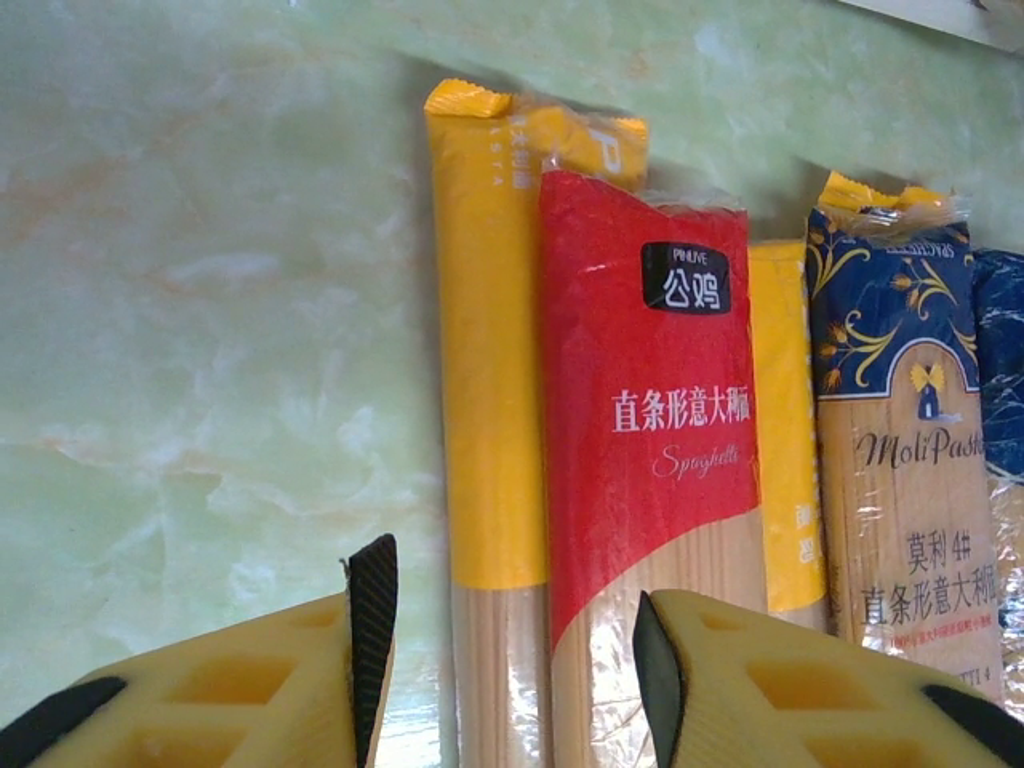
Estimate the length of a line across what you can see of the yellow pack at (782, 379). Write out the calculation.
True size ~ 13.6 cm
Edge pixels: (774, 244), (798, 609)
Size in the image = sqrt((798 - 774)**2 + (609 - 244)**2) = 366 px
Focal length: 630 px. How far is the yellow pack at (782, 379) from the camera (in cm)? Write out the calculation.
Depth = focal length * true size / size in the image = 630 * 13.6 / 366 = 23.4 cm
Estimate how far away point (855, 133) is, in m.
0.299
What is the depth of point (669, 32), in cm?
25.6
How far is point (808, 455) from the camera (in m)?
0.234
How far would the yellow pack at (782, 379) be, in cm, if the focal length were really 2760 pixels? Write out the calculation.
Depth = focal length * true size / size in the image = 2760 * 13.6 / 366 = 102.6 cm
